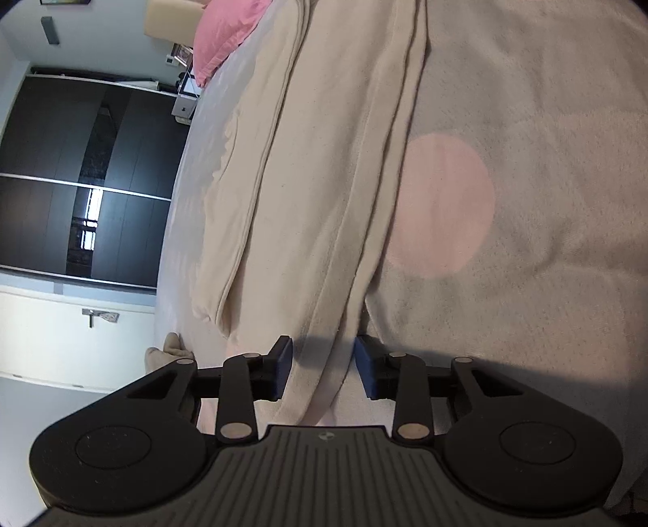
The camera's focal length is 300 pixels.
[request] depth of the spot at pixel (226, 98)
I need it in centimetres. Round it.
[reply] It's roughly 64 cm from the lens.
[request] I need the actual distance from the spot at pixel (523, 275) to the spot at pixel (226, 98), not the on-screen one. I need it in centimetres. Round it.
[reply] The distance is about 77 cm.
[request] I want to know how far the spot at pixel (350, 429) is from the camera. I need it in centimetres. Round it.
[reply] Close to 6 cm.
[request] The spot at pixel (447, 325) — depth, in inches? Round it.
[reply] Close to 4 in.
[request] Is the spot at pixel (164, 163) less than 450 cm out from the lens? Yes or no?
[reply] Yes
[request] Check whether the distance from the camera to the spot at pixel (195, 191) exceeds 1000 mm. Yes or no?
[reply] No
